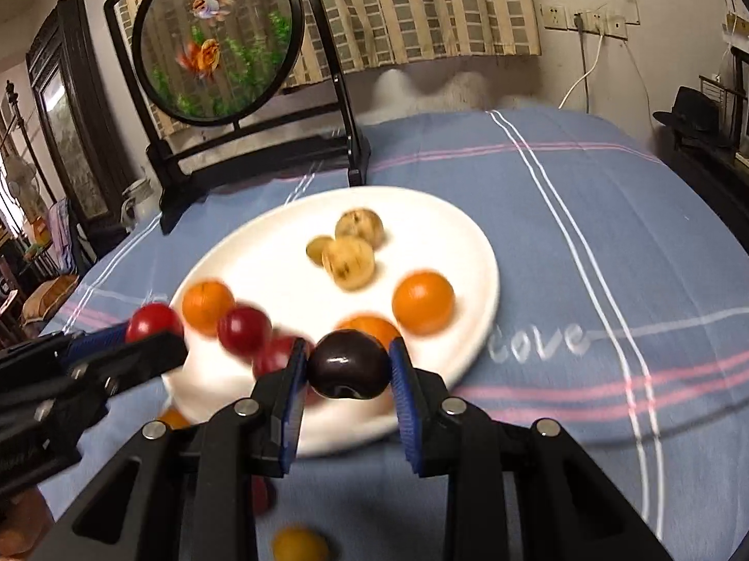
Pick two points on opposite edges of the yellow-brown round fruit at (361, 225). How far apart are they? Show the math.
Actual size ≈ 3.9 cm
Opposite edges: (339, 219), (384, 233)
Size in the image = √((384 - 339)² + (233 - 219)²) = 47 px
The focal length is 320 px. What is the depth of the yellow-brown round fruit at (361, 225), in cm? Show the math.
Depth = focal length × actual size / size in the image = 320 × 3.9 / 47 = 26.6 cm
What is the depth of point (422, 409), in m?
0.08
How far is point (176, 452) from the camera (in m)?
0.06
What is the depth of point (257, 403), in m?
0.08
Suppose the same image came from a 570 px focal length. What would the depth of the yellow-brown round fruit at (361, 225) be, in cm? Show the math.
Depth = focal length × actual size / size in the image = 570 × 3.9 / 47 = 47.3 cm
